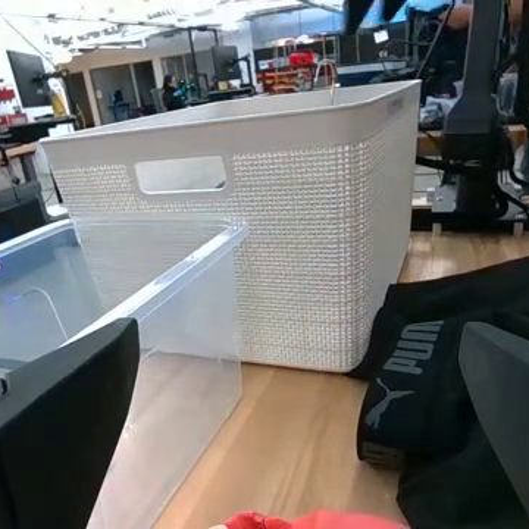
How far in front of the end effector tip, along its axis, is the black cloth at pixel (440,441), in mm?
119 millimeters.
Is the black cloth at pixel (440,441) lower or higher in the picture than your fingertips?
Lower.
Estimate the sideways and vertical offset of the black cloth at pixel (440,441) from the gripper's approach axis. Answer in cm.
Right 9.0 centimeters / down 12.5 centimeters.
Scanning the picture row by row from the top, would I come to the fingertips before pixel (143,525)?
Yes.
